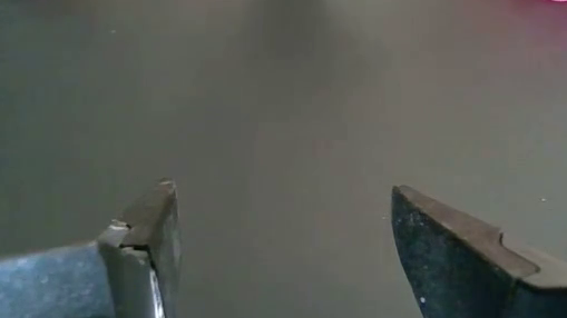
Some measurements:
Q1. So how far away from us is the spot at pixel x=263, y=277 in this picture? Round it.
A1. 8 in

Q2. Find the depth of the spot at pixel x=52, y=153. Round it.
A2. 10 in

Q3. Can you measure the spot at pixel x=505, y=111 to the spot at pixel x=129, y=35? Round it.
A3. 12 in

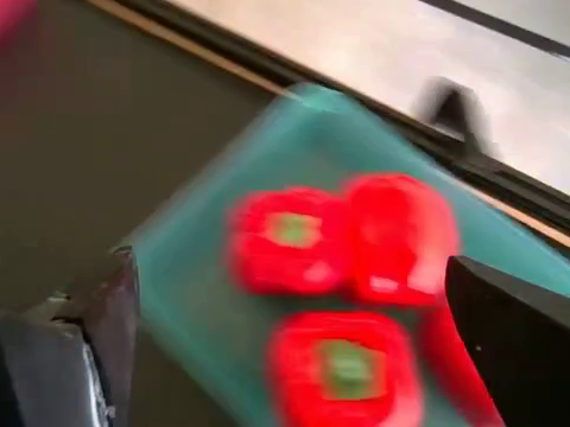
Q4. So how far away from us is the spot at pixel x=263, y=363 in this picture? Round it.
A4. 10 in

Q5. Find the depth of the spot at pixel x=56, y=78. Round it.
A5. 14 in

Q6. Can you measure the spot at pixel x=255, y=306 to the spot at pixel x=308, y=338? Round it.
A6. 3 in

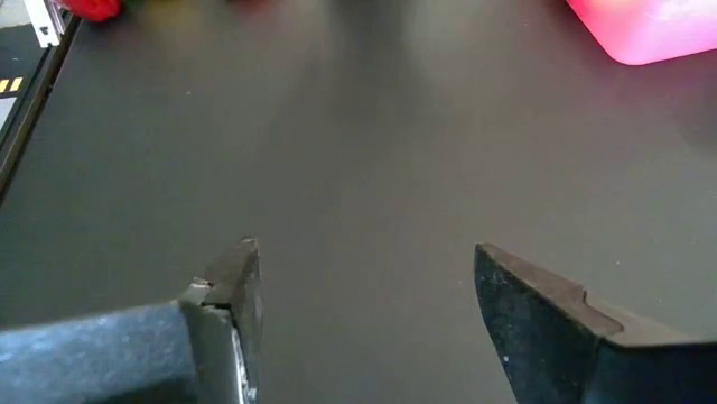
Q7. So how far away from us is the spot at pixel x=698, y=229 in this picture? Round it.
A7. 9 in

Q8. Find the depth of the spot at pixel x=152, y=172. Round it.
A8. 11 in

Q9. Can you measure the spot at pixel x=217, y=199 to the spot at pixel x=361, y=320? Round it.
A9. 5 in

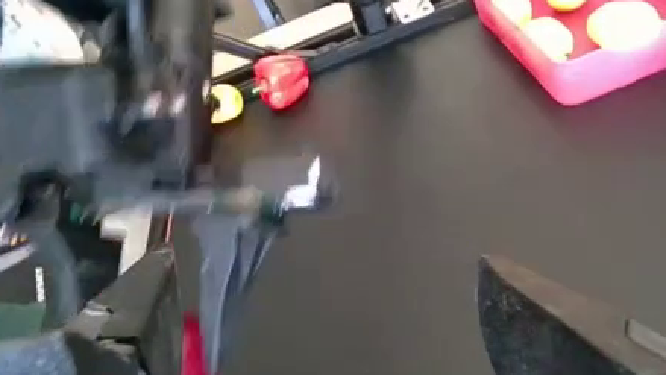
Q10. So how far away from us is the spot at pixel x=316, y=225 in this picture? Round it.
A10. 22 in

Q11. Find the depth of the spot at pixel x=556, y=187. Round it.
A11. 19 in

Q12. Can you measure the spot at pixel x=428, y=302 to the spot at pixel x=622, y=134? Round it.
A12. 10 in

